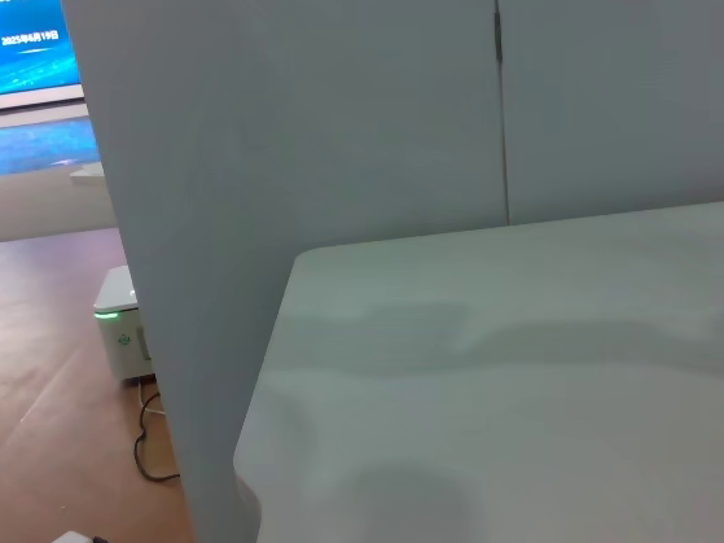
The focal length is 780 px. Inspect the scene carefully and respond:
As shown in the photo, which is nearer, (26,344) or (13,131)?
(26,344)

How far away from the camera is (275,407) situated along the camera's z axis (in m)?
0.472

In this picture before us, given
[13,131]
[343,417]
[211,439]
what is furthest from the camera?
[13,131]

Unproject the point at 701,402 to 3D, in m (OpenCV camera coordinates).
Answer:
(0.177, 0.068, 0.407)

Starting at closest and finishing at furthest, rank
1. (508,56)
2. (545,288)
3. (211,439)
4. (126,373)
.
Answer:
(545,288) < (508,56) < (211,439) < (126,373)

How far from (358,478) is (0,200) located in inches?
149.89

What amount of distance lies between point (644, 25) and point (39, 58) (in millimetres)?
3905

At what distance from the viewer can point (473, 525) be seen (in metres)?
0.356

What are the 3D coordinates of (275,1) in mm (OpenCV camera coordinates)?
(-74, -230, 679)

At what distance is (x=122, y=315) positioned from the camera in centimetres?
214.0

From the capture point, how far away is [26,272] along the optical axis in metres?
3.147

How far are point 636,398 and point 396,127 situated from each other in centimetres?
38.1

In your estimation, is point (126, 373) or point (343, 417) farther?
point (126, 373)

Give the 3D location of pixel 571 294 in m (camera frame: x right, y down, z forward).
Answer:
(0.150, 0.017, 0.555)

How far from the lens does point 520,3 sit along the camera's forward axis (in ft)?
2.226

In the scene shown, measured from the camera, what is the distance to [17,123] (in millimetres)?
4174

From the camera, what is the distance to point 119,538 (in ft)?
5.304

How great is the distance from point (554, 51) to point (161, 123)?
1.176ft

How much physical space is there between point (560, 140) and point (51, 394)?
1864 mm

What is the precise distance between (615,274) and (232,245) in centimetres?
36.9

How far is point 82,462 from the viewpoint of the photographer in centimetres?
189.0

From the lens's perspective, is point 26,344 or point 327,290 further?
point 26,344

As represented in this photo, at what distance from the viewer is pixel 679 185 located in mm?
747
